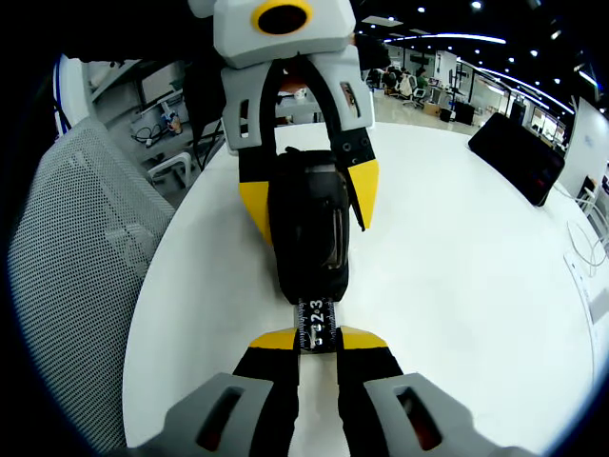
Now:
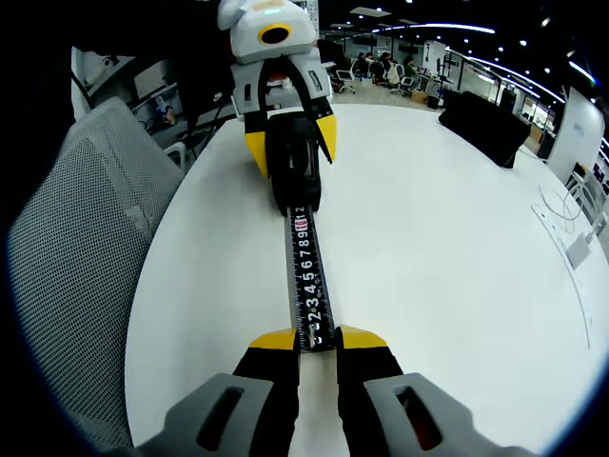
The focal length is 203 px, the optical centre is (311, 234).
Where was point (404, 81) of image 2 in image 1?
[417, 93]
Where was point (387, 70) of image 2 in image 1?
[400, 82]
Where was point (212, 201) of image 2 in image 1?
[201, 259]
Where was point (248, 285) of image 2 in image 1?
hidden
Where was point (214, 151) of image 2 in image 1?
[210, 180]
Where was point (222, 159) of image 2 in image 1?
[217, 193]
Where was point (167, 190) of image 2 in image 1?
[154, 231]
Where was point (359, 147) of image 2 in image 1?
[386, 185]
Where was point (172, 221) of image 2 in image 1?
[156, 279]
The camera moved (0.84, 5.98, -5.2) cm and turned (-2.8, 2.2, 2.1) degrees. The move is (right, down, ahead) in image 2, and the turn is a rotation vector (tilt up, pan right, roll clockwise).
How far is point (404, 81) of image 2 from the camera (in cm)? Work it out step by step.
In image 1: (417, 93)
Lens distortion: too large to triangulate
Estimated depth ~ 333.0 cm
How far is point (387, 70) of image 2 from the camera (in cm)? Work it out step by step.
In image 1: (400, 82)
Lens distortion: too large to triangulate
Estimated depth ~ 335.1 cm
